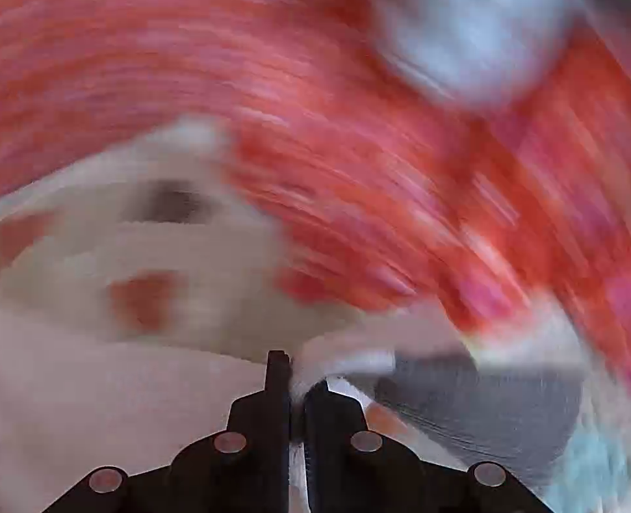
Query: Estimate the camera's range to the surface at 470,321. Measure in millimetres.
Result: 254 mm
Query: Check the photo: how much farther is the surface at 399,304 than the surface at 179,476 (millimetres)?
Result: 205 mm
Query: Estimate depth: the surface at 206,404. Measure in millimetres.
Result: 218 mm
